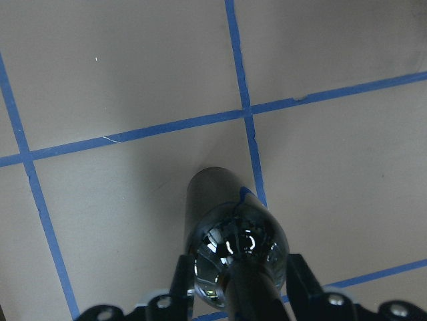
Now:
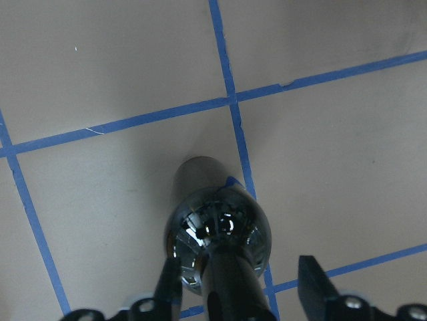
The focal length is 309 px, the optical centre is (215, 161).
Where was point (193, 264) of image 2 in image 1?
[216, 280]
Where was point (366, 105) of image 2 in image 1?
[377, 120]
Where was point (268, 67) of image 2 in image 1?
[283, 82]
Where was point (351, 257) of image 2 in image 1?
[359, 270]
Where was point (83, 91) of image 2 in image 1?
[102, 100]
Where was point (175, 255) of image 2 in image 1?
[199, 267]
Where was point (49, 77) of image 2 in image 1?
[69, 86]
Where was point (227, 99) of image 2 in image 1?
[242, 111]
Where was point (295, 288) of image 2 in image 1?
hidden
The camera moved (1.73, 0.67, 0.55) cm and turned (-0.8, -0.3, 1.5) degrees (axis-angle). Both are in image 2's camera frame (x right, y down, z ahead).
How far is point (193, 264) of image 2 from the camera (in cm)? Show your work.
In image 1: (216, 280)
Lens distortion: small
Without the rotation = (216, 280) rotated by (0.8, 0.3, -1.5) degrees = (221, 275)
Shift in x = 221 - 193 = 28 px
Pixels from centre = 221 - 215 = 6 px
Depth = (focal length * move right - pixels from centre * move ahead) / shift = (309 * 1.73 - 6 * 0.55) / 28 = (534.57 - 3.3) / 28 = 531.27 / 28 = 19.0 cm
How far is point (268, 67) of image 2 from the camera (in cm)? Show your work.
In image 1: (283, 82)
Lens distortion: small
Without the rotation = (283, 82) rotated by (0.8, 0.3, -1.5) degrees = (283, 76)
Shift in x = 283 - 268 = 15 px
Pixels from centre = 283 - 215 = 68 px
Depth = (focal length * move right - pixels from centre * move ahead) / shift = (309 * 1.73 - 68 * 0.55) / 15 = (534.57 - 37.4) / 15 = 497.17 / 15 = 33.1 cm
